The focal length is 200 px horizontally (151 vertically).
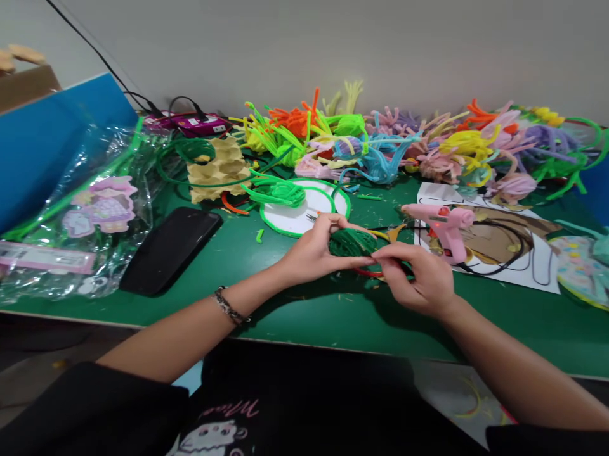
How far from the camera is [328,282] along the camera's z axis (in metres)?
0.27

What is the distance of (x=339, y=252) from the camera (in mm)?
213

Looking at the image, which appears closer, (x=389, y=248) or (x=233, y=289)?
(x=389, y=248)

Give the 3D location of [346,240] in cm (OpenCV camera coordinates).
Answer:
(4.3, 1.6, 20.1)

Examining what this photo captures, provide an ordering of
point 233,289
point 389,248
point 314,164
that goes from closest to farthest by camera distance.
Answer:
point 389,248, point 233,289, point 314,164

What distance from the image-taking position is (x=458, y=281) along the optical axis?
10.97 inches

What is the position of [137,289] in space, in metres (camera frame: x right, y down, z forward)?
(-0.215, 0.105, 0.271)

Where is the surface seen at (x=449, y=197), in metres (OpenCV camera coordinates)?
(0.268, -0.076, 0.359)

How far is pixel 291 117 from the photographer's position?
373 millimetres

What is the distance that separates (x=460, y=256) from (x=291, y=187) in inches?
10.77

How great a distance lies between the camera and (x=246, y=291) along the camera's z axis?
0.691 feet

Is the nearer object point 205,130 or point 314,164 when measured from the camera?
point 314,164

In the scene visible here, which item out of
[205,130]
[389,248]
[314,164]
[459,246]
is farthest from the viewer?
[205,130]

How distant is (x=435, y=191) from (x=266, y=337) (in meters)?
0.40

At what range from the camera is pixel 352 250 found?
0.20m

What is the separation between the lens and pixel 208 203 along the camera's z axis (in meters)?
0.36

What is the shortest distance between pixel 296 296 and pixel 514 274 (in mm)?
317

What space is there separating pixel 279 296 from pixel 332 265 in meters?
0.10

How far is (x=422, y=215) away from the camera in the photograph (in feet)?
0.95

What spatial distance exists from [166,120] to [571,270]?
861 mm

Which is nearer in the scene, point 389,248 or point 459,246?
point 389,248

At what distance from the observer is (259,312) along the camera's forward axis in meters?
0.25

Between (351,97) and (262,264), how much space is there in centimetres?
48.1
